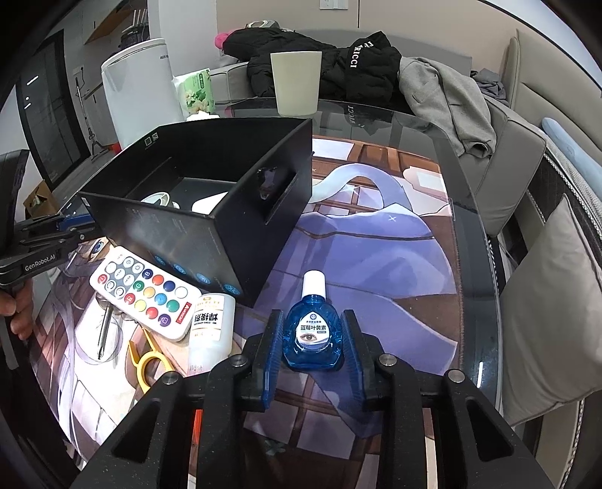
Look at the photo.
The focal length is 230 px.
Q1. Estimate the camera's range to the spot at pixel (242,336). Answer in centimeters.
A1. Around 12.6 cm.

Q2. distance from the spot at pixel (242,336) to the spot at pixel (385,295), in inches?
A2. 3.6 in or so.

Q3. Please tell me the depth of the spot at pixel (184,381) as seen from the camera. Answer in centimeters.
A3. About 6.5 cm from the camera.

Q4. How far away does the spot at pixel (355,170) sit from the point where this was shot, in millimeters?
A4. The spot at pixel (355,170) sits about 234 mm away.

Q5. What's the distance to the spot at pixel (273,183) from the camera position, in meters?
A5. 0.121 m, roughly.

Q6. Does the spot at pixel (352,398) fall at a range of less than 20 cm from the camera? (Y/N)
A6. Y.

